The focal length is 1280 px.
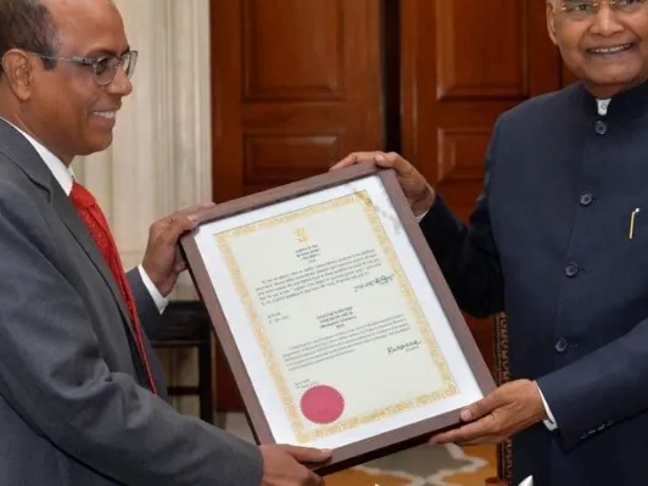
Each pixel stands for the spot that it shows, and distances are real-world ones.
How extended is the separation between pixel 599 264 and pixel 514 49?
422cm

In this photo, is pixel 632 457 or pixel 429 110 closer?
pixel 632 457

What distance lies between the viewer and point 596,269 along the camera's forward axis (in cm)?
223

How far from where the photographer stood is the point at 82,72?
2.02m

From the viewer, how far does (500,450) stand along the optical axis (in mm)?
4303

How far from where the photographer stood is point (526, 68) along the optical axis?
20.6 feet

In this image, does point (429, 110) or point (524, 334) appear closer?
point (524, 334)

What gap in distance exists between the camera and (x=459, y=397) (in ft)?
7.43

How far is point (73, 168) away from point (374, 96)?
1.56 meters

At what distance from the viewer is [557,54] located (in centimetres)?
629

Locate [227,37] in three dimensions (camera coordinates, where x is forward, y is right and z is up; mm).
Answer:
(6310, -480, 1020)

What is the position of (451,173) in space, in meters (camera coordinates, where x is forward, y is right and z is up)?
(6.33, 0.63, 0.34)

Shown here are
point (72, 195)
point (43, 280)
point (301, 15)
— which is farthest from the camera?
point (301, 15)

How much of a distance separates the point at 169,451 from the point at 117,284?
331 mm

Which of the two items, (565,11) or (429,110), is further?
(429,110)

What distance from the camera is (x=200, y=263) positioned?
2.35m

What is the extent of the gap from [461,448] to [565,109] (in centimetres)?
375

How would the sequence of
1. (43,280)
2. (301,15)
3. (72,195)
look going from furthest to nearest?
(301,15) > (72,195) > (43,280)

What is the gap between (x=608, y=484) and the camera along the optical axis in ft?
7.30

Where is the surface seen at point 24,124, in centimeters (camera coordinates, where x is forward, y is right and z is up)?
(204, -48, 19)

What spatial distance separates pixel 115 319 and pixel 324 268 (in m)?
0.48

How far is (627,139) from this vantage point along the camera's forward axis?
2297 mm

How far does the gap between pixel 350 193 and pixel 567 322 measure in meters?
0.48
